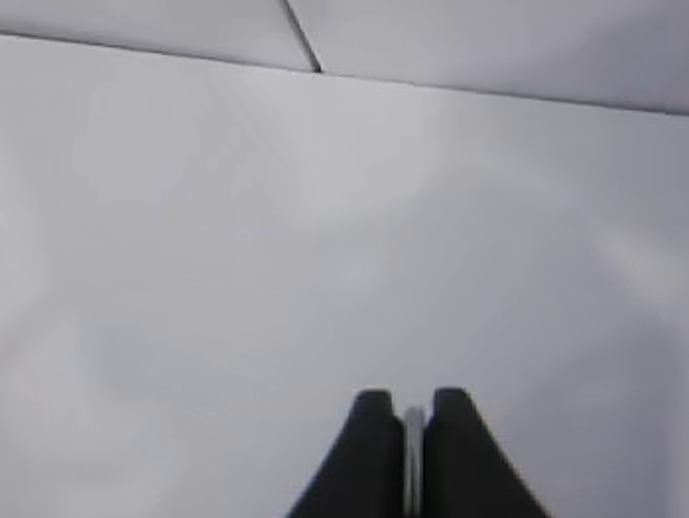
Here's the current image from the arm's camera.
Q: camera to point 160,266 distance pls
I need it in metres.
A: 0.338 m
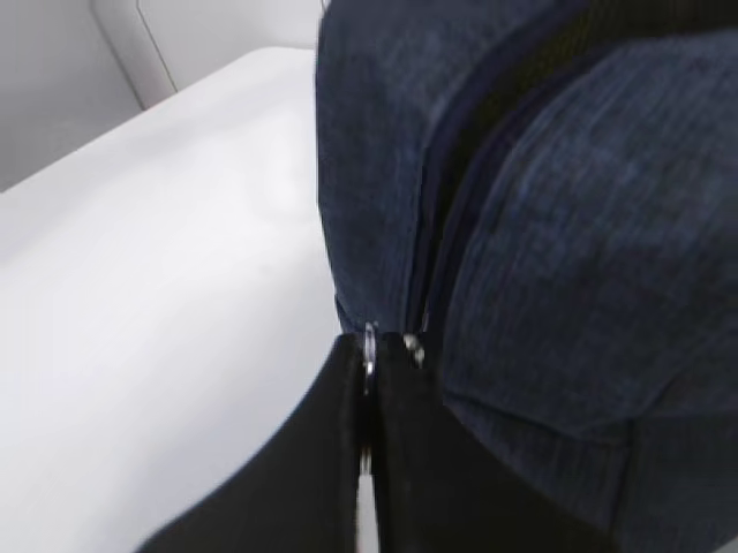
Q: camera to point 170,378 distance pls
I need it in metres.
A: 0.322 m
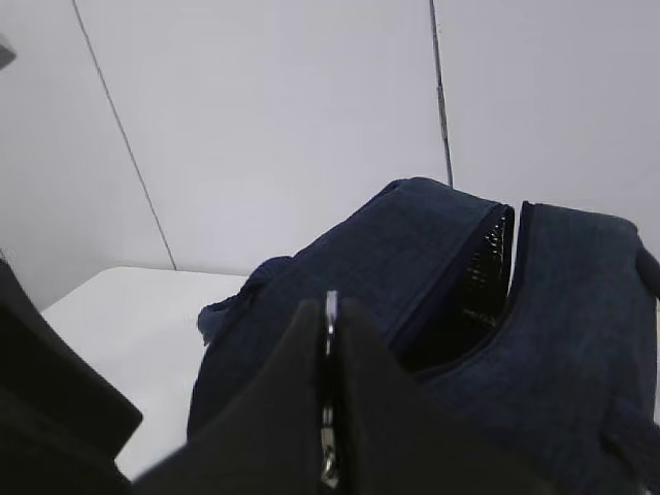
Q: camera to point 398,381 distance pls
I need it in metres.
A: 0.083 m
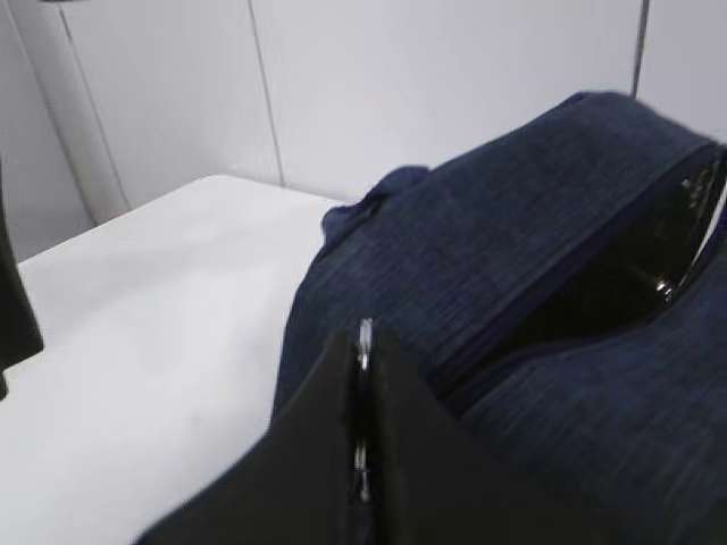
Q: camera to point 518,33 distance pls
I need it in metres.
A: 0.449 m
